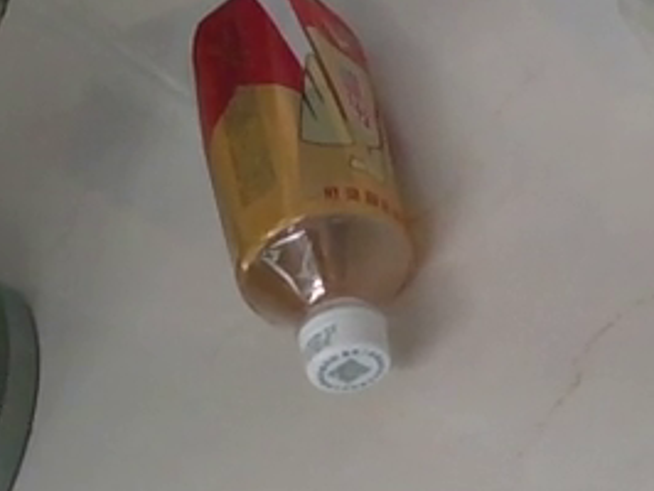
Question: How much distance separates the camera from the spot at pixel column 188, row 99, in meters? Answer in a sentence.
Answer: The camera sees the spot at pixel column 188, row 99 at a depth of 0.558 meters.

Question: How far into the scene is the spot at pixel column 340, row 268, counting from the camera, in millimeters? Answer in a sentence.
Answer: In camera coordinates, the spot at pixel column 340, row 268 has a depth of 351 millimeters.

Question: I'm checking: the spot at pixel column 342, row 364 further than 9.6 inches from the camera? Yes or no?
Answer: yes

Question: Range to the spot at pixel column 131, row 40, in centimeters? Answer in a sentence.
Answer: The estimated depth of the spot at pixel column 131, row 40 from the camera is 63.6 centimeters.

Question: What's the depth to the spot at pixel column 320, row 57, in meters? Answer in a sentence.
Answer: In camera coordinates, the spot at pixel column 320, row 57 has a depth of 0.398 meters.

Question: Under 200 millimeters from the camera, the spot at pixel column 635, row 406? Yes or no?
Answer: no

